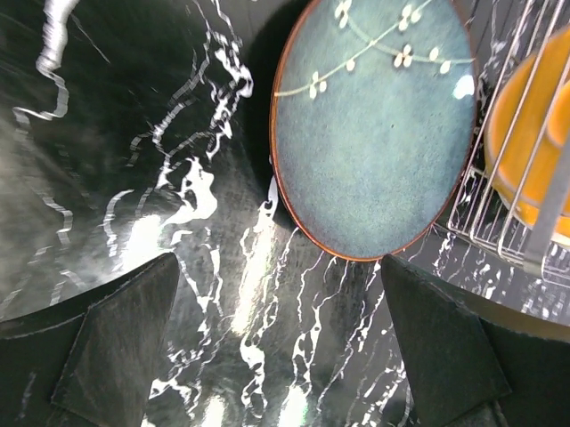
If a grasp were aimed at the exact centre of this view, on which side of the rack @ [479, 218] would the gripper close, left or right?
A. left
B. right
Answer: A
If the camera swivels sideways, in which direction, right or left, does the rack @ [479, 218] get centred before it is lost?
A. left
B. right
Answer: B
